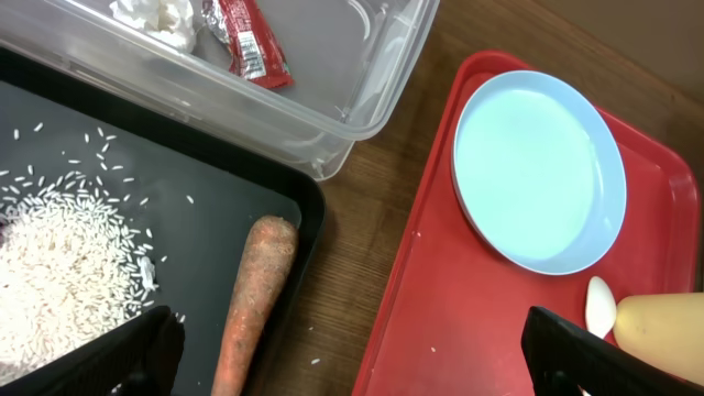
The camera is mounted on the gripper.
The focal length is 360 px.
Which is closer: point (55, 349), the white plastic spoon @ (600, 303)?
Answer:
Point (55, 349).
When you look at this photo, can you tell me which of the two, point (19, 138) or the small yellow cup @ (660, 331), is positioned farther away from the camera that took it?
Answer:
The small yellow cup @ (660, 331).
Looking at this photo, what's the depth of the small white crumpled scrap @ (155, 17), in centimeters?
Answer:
24.6 cm.
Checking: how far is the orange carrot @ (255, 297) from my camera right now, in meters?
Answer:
0.225 m.
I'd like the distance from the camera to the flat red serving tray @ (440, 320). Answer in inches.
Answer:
11.2 in.
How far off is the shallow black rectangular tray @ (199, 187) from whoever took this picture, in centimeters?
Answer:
25.7 cm.
